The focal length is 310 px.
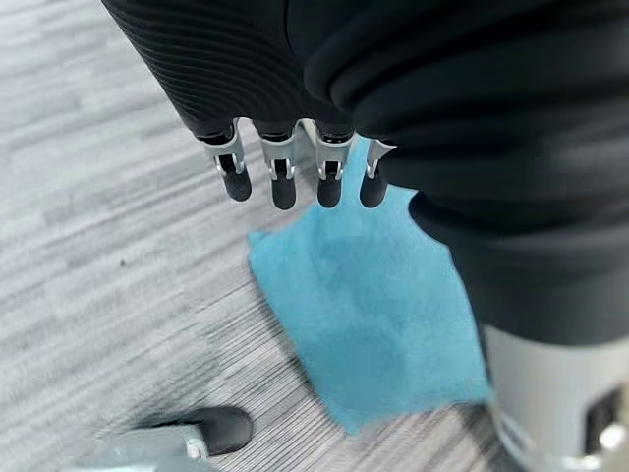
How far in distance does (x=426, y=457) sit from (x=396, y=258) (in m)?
0.427

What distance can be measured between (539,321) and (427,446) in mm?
621

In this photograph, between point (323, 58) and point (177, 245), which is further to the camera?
point (177, 245)

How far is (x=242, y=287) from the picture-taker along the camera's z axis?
593 millimetres

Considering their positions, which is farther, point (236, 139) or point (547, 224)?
point (236, 139)

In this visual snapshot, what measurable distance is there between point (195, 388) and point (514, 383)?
563 mm

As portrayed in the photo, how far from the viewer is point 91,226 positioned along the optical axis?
60.0 cm

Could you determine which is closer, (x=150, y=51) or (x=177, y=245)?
(x=150, y=51)

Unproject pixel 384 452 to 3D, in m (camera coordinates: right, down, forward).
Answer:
(0.112, 0.352, 0.545)

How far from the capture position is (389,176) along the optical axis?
76 millimetres

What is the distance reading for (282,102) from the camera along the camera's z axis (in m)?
0.094

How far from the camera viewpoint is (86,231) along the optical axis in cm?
59.6

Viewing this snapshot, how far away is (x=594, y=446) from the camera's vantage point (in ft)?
0.242

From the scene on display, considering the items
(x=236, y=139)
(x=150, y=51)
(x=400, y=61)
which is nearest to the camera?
(x=400, y=61)

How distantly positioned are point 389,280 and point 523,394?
0.283 metres

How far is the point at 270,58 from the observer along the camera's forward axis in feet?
0.251

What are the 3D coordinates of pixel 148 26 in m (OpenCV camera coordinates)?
(-0.039, -0.051, 0.069)

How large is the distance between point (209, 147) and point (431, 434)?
2.076 feet

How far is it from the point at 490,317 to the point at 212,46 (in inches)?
3.65

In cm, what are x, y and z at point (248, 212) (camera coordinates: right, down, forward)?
(-15.6, -8.7, 65.6)

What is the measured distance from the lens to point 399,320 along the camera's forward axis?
1.162 ft

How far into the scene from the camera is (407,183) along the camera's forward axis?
71mm

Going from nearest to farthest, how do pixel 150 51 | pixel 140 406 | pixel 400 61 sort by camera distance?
pixel 400 61
pixel 150 51
pixel 140 406
